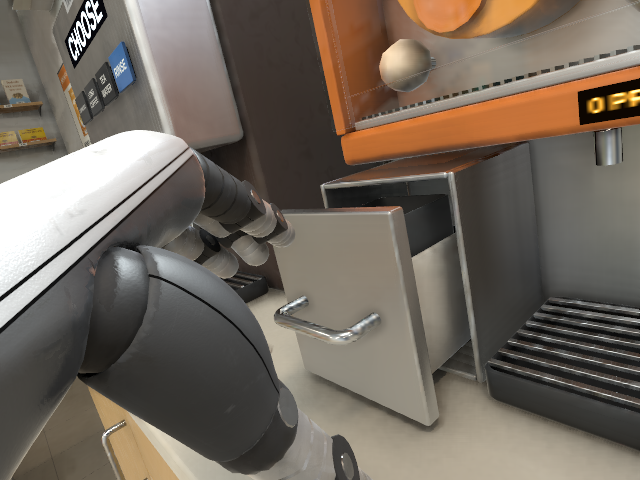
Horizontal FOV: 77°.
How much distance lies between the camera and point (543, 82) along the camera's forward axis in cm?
28.9

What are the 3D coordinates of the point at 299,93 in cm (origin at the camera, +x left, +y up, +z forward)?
(3.4, 24.3, 66.9)

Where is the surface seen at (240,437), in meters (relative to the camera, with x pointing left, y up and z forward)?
(0.023, -0.058, 0.118)

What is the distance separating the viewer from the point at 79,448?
1909 millimetres

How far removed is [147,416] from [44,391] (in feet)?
0.112

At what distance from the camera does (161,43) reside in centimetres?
52.4

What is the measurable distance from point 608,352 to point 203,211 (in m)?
0.319

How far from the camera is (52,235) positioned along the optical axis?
0.279 feet

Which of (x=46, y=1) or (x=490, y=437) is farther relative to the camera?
(x=46, y=1)

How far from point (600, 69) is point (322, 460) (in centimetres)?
28.8

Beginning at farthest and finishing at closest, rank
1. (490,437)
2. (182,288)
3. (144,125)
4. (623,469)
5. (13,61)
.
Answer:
(13,61)
(144,125)
(490,437)
(623,469)
(182,288)

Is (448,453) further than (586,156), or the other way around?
(586,156)

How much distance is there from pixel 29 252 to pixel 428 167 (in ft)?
1.087

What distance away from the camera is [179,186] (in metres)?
0.138

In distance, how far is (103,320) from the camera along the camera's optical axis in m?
0.090

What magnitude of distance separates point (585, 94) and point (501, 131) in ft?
0.195

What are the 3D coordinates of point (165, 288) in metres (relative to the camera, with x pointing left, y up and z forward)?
(0.038, -0.012, 0.099)

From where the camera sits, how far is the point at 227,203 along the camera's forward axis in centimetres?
19.8

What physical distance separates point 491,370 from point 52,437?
2.456 metres

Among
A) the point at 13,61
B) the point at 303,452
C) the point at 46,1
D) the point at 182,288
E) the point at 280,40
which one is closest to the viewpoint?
the point at 182,288

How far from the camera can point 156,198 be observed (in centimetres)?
12.2

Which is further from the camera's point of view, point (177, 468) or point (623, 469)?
point (177, 468)

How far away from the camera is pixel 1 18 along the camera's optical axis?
3052mm
